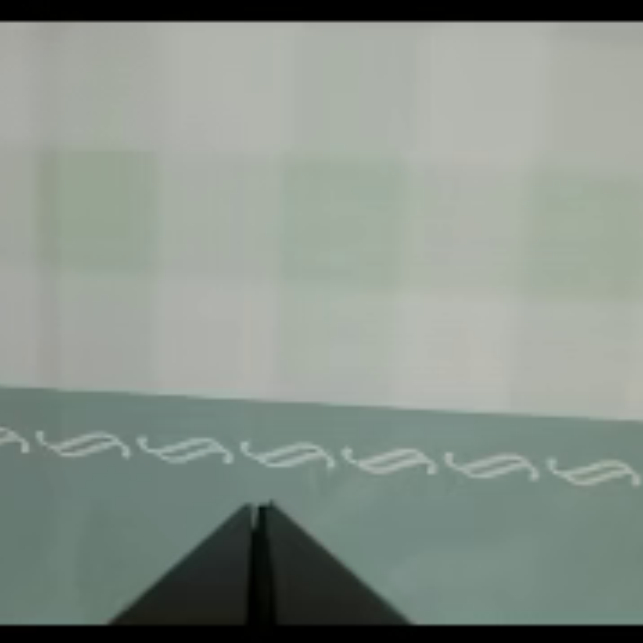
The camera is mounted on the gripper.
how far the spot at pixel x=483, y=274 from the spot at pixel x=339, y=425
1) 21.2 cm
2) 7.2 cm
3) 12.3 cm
2) 7.2 cm
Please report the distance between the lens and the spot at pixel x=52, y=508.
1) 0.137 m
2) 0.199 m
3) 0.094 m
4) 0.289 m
4) 0.289 m
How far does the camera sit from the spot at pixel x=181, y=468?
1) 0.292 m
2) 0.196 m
1) 0.292 m
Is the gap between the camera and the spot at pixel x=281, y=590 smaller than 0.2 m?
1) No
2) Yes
2) Yes
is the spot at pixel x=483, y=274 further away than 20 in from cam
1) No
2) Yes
1) No
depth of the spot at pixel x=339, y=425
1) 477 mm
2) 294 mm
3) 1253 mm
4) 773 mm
2) 294 mm
